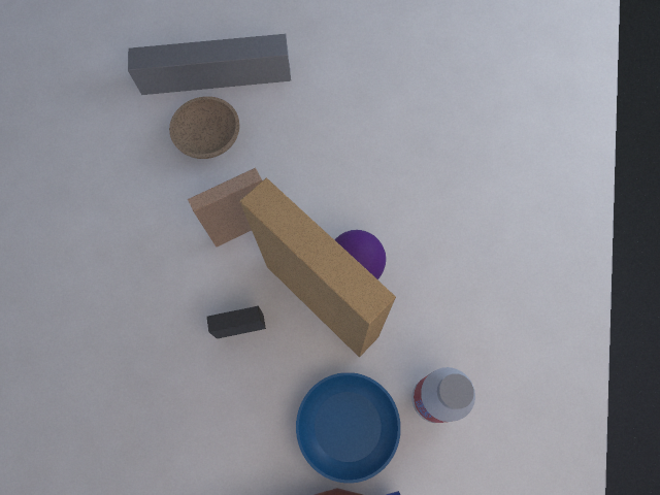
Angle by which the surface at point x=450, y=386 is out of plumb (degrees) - 90 deg
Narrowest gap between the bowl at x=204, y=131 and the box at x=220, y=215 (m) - 0.08 m
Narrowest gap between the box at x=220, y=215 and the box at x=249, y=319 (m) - 0.09 m
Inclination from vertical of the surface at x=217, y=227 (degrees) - 0 deg
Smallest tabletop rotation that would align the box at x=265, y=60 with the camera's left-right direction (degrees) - 6 deg
